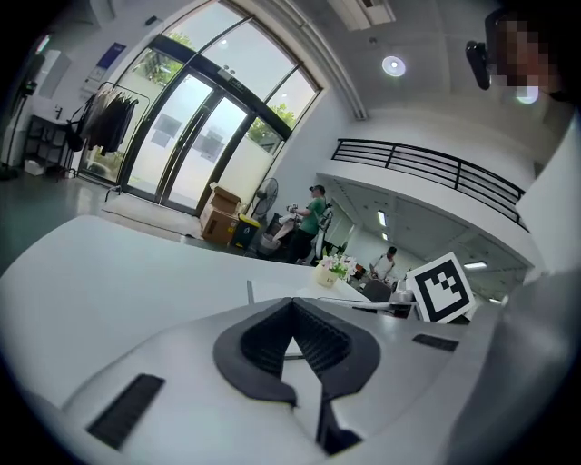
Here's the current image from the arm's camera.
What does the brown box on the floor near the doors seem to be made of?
It seems to be made of cardboard.
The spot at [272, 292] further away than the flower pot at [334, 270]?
No.
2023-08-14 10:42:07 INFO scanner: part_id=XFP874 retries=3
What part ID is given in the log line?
XFP874
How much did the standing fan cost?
The photo doesn't show what the fan cost, so I can't tell.
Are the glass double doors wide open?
No, they're closed.
